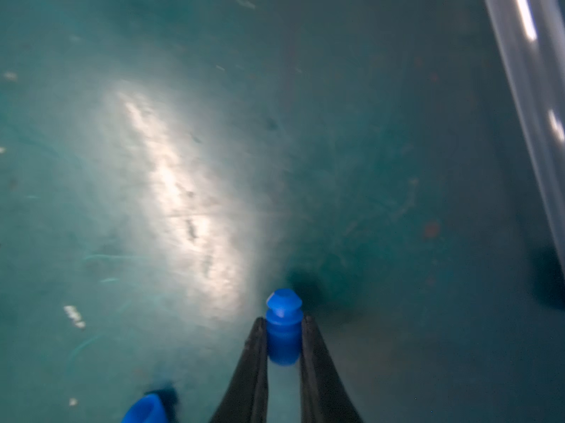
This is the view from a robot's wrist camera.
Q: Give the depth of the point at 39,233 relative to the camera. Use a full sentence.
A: The distance between the lens and the point at 39,233 is 109 mm.
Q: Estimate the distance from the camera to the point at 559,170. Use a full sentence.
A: Seen from the camera, the point at 559,170 lies at a depth of 89 mm.
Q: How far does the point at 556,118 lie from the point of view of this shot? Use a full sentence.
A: The point at 556,118 sits 87 mm from the camera.
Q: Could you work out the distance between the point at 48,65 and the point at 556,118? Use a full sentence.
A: The point at 48,65 and the point at 556,118 are 204 mm apart.
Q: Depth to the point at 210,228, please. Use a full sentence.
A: The point at 210,228 is at a depth of 103 mm.
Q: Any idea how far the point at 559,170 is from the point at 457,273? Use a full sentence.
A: Measured point to point, the point at 559,170 and the point at 457,273 are 50 mm apart.
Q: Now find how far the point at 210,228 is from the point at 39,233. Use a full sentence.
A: The point at 39,233 and the point at 210,228 sit about 82 mm from each other.
